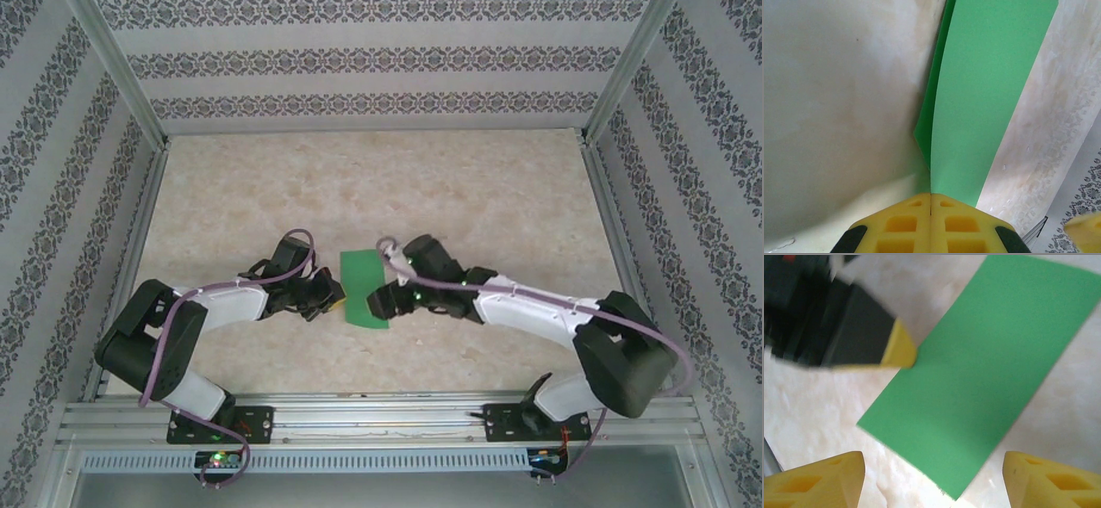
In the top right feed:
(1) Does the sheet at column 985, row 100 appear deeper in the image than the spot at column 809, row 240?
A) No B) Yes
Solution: B)
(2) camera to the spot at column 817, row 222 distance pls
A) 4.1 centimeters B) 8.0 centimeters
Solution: B)
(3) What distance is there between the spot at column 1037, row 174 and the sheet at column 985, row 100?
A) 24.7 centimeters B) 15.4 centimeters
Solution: A)
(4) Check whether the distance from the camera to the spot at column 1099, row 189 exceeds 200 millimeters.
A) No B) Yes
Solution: B)
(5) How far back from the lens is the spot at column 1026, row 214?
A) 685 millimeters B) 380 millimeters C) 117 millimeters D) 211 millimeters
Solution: B)
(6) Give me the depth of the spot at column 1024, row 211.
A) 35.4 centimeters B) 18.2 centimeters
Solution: A)
